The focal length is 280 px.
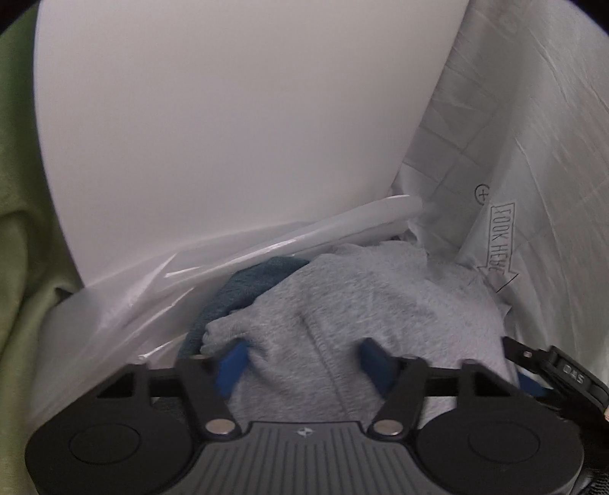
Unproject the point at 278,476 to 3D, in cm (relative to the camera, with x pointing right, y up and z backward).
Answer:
(-0.5, -3.9, -4.4)

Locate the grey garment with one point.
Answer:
(343,305)

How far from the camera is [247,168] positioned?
0.182 m

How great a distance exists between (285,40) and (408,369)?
0.583 ft

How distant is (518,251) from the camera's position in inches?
11.13

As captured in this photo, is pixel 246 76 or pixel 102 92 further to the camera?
pixel 246 76

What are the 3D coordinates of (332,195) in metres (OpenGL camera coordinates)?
(0.028, 0.078, -0.275)

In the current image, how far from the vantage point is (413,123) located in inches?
11.30

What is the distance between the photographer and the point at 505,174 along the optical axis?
24.8 centimetres

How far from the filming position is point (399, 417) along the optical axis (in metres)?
0.062

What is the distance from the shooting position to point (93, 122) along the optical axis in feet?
0.290

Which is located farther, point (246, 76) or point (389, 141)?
point (389, 141)

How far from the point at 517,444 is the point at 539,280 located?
0.339 meters

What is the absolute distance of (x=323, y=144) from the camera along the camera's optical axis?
21.6 cm

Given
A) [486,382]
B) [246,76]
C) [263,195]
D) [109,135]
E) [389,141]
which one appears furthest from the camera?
[389,141]

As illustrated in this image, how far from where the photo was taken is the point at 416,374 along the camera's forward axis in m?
0.085

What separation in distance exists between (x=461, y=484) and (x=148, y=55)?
0.583 ft

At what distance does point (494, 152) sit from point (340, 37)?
219 millimetres
